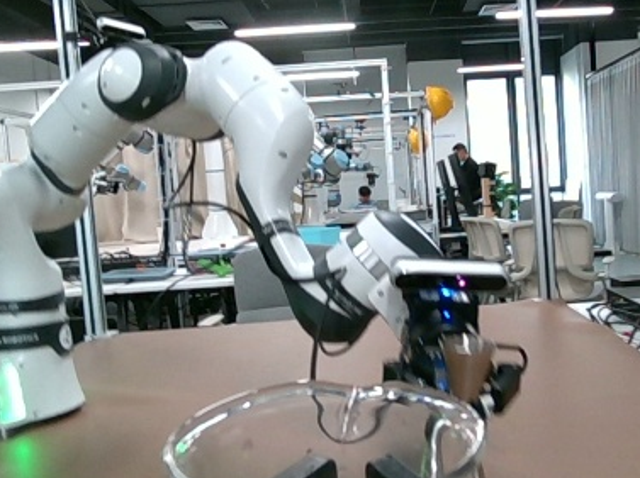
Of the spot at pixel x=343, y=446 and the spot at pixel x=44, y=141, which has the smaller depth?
the spot at pixel x=343, y=446

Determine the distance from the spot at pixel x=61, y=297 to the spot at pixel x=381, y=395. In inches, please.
roughly 40.4 inches

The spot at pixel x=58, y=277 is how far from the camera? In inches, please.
roughly 42.6 inches

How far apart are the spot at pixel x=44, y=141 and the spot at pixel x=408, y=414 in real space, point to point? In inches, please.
roughly 37.4 inches

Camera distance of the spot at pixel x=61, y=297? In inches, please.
roughly 42.5 inches

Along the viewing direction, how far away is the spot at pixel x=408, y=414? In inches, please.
roughly 5.5 inches

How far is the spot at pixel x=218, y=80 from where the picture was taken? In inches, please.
roughly 31.6 inches

